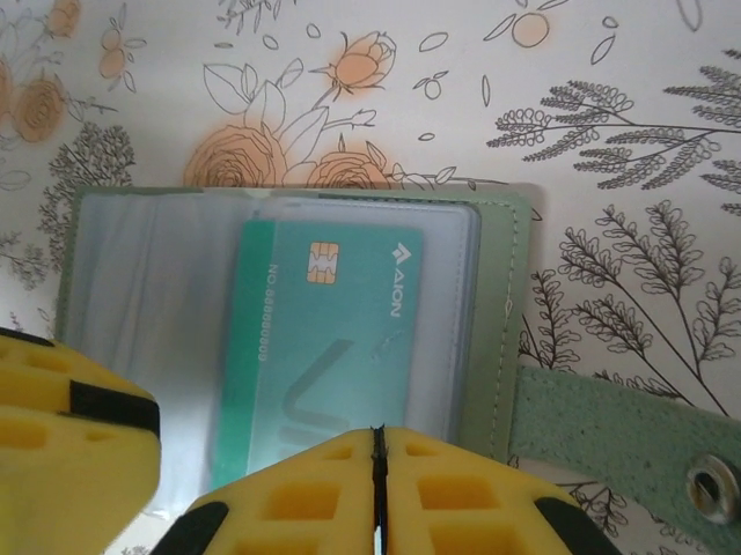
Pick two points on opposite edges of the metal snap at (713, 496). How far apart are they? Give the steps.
Physical span ≈ 1.4 cm
Endpoints: (713, 456), (713, 522)
Span in pixels = 522 − 456 = 66 px
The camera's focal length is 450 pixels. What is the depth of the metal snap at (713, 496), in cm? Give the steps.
Depth = focal length × physical span / span in pixels = 450 × 1.4 / 66 = 9.5 cm
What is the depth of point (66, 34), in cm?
18.2
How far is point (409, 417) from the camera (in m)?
0.114
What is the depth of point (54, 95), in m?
0.181
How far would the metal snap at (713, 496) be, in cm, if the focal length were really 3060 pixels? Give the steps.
Depth = focal length × physical span / span in pixels = 3060 × 1.4 / 66 = 64.9 cm
